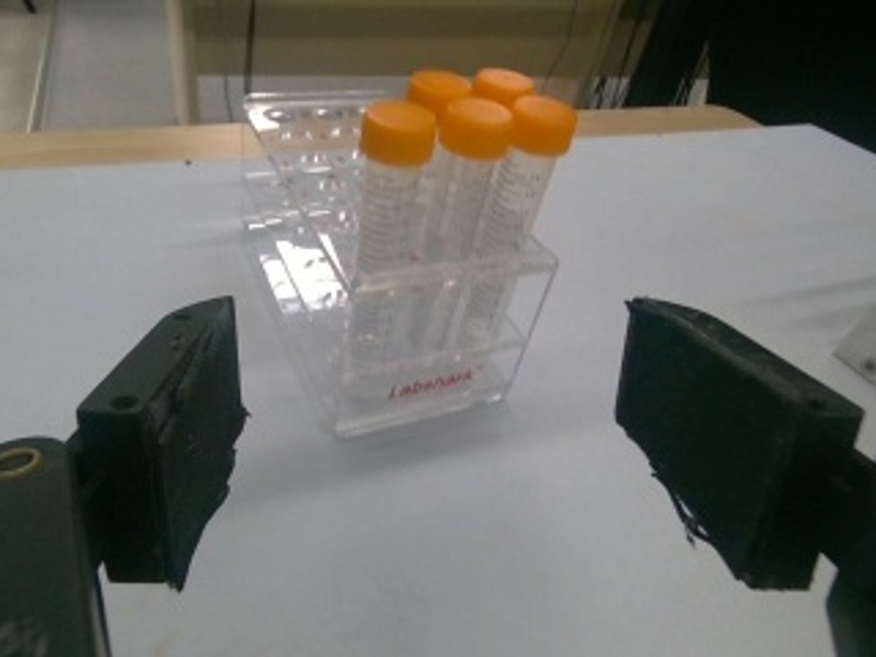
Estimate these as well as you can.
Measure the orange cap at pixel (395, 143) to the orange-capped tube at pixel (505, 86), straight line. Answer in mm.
52 millimetres
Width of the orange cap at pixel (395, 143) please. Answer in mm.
20 millimetres
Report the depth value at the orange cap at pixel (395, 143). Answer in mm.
168 millimetres
